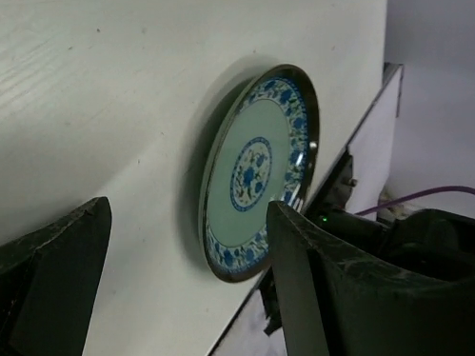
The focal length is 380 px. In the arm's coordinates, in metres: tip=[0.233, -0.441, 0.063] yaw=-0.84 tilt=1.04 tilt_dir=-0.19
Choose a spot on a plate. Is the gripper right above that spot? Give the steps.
Plate: at (263, 153)
Going straight down, the gripper lands at: (121, 186)
Offset right in the picture: about 0.121 m
Offset up in the picture: about -0.013 m (measured parallel to the ground, though from here the point appears above the landing spot)
Picture right, in the arm's axes = (cos(yaw), sin(yaw)) = (cos(-0.84), sin(-0.84)) = (0.667, -0.745)
Picture up, in the arm's axes = (-sin(yaw), cos(yaw)) = (0.745, 0.667)
Move = offset right * picture right + offset up * picture up = 0.121 * (0.667, -0.745) + (-0.013) * (0.745, 0.667) = (0.071, -0.099) m
Target = tip + move = (0.233, -0.441) + (0.071, -0.099) = (0.304, -0.540) m
Length of the move = sqrt(0.071^2 + (-0.099)^2) = 0.122 m
Lined up (within 0.02 m)? 0.122 >= 0.02, so no
